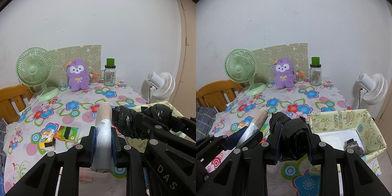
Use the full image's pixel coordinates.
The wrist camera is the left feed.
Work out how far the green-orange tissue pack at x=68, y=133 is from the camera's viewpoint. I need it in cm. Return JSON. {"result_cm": 28}
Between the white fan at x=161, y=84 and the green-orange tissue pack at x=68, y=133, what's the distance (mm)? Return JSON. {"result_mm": 820}
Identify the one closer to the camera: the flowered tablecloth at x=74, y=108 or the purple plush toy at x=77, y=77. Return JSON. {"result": "flowered tablecloth"}
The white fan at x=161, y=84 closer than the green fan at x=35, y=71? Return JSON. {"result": false}
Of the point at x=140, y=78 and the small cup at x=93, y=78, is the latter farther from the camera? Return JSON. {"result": false}
